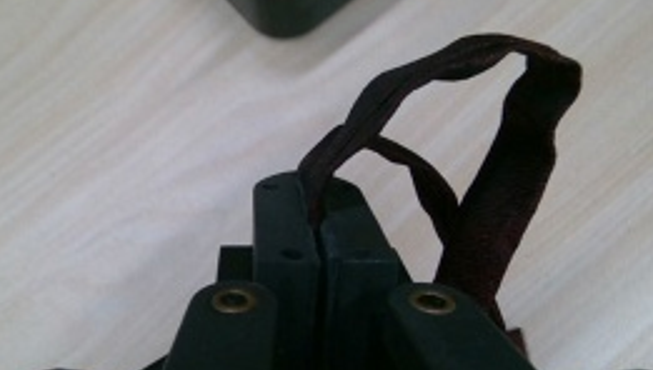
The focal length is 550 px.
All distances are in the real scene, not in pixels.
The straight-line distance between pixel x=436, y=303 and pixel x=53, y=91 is 0.207 m.
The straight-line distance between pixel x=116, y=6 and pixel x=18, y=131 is 0.071 m.
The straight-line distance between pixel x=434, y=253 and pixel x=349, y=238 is 0.120 m.
